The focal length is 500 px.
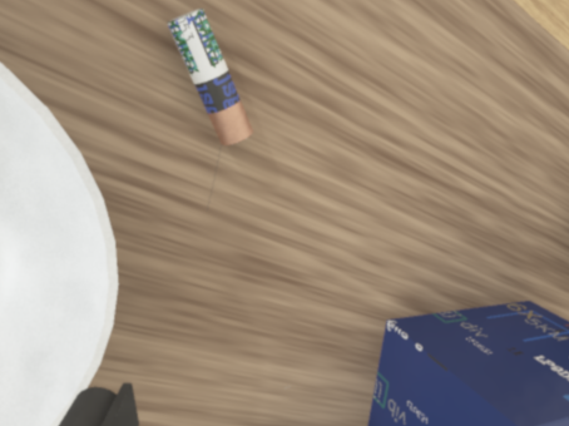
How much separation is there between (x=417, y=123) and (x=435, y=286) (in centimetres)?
9.8

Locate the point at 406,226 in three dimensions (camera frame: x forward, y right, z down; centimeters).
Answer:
(27.0, 6.6, 0.7)

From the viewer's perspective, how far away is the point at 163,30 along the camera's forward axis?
0.634 ft

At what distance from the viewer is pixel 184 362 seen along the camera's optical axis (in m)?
0.24

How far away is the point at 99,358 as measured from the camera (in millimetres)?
170

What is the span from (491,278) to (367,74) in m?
0.16

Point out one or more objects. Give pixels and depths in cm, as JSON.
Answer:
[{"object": "battery", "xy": [211, 77], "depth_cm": 19.1}, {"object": "box", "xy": [495, 422], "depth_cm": 21.2}]

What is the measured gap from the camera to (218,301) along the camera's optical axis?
236 millimetres

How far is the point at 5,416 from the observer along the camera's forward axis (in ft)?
0.59

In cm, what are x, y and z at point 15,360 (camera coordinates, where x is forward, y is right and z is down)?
(18.5, -9.8, 5.4)

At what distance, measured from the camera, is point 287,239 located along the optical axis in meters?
0.24

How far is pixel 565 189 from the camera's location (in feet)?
1.03

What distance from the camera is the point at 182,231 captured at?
0.22 m
